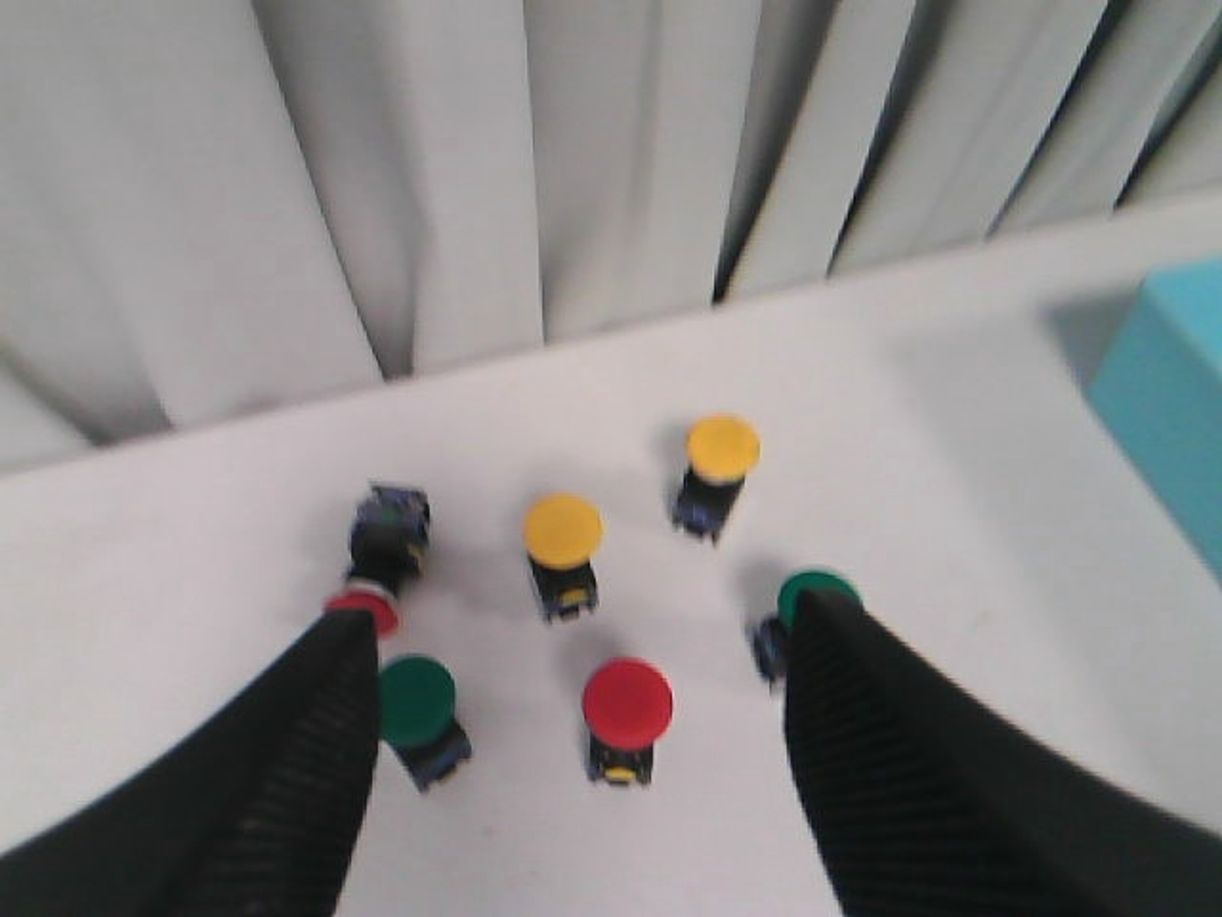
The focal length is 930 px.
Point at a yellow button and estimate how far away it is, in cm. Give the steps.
Position in the image: (562, 530)
Endpoints: (524, 531), (602, 531)
Apparent span = 602 - 524 = 78 px
Physical span: about 3.7 cm
Depth = focal length * physical span / apparent span = 930 * 3.7 / 78 = 44.1 cm
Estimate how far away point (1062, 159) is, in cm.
62.0
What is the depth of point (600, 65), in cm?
44.8
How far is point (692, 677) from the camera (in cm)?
48.4
